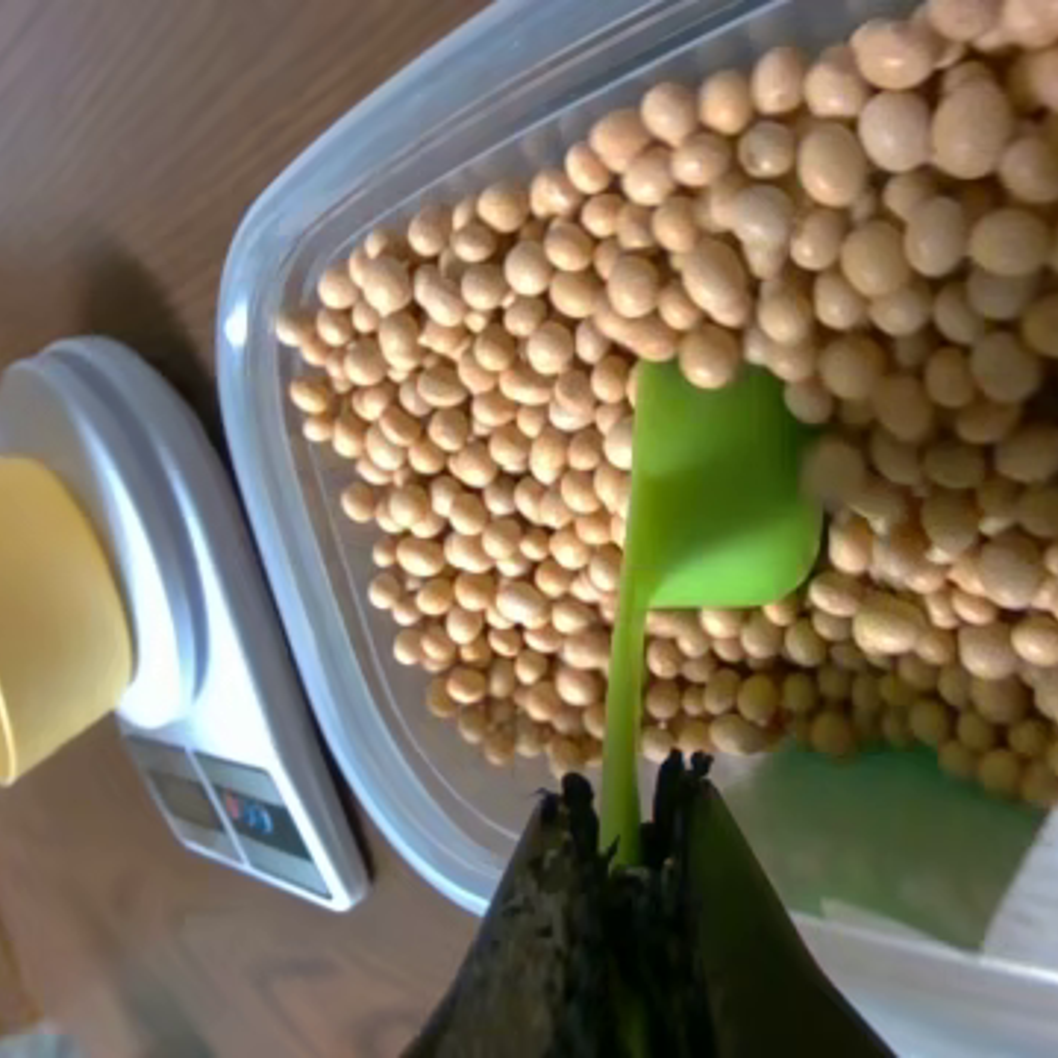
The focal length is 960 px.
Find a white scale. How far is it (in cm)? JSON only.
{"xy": [89, 412], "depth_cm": 30.5}
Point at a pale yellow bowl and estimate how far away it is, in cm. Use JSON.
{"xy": [4, 589], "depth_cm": 28.9}
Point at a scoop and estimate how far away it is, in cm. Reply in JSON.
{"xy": [721, 515], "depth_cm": 11.4}
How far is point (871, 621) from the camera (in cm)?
12.4
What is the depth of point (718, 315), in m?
0.12
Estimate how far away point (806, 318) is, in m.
0.11
